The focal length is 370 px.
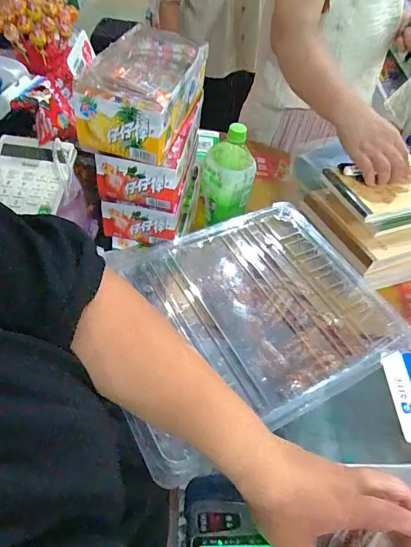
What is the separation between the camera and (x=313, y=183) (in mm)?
762

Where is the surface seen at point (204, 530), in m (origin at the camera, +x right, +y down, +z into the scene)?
(-0.002, 0.306, 0.432)

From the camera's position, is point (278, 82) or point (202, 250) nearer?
point (202, 250)

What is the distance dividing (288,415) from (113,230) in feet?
1.288

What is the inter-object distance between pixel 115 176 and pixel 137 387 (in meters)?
0.351

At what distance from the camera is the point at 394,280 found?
2.438 feet

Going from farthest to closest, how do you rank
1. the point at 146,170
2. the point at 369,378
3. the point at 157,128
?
the point at 369,378, the point at 146,170, the point at 157,128

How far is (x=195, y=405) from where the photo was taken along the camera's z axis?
0.312 m

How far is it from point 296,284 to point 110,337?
358 mm

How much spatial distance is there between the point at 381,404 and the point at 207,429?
20.49 inches

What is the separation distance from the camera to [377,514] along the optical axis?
303 mm

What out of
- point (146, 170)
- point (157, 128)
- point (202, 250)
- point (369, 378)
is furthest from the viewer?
point (369, 378)

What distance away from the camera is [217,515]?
17.17 inches

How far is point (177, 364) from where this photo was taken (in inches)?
12.48

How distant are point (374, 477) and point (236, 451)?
0.132 meters

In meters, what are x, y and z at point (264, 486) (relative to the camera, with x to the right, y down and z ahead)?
(0.047, 0.172, 0.297)

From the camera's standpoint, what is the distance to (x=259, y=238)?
2.047 ft

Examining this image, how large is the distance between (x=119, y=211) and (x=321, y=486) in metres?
0.462

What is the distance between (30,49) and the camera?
710mm

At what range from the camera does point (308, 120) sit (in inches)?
40.69

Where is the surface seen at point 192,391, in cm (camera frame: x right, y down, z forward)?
(-1.1, 10.1, 31.4)

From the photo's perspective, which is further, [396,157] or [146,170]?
[396,157]

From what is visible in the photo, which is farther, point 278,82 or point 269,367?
point 278,82
